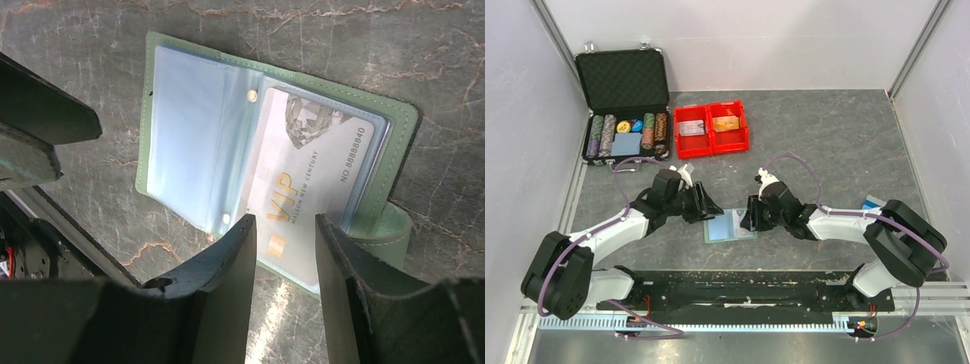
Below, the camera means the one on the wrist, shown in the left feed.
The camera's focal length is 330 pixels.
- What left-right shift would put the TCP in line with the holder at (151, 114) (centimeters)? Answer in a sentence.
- Compared with the fingertips, the holder at (151, 114) sits off to the side by 8 cm to the left.
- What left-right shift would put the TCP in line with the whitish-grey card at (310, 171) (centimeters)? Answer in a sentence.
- Compared with the fingertips, the whitish-grey card at (310, 171) sits off to the side by 1 cm to the right.
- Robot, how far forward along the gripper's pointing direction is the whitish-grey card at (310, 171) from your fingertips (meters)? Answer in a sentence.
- Along the gripper's pointing direction, the whitish-grey card at (310, 171) lies ahead of the fingertips by 0.02 m.
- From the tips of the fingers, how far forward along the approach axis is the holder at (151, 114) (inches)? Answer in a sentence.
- The along-axis distance from the fingertips to the holder at (151, 114) works out to 3 in.
